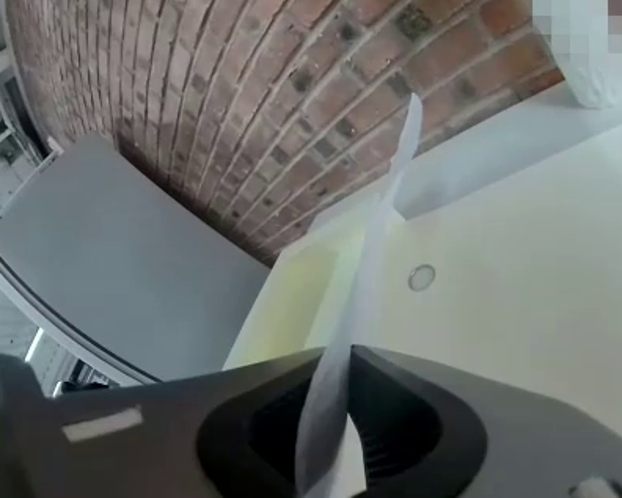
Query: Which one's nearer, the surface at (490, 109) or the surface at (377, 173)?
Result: The surface at (490, 109)
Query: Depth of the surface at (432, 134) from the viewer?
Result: About 32.2 centimetres
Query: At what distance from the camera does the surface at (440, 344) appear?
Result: About 15.3 centimetres
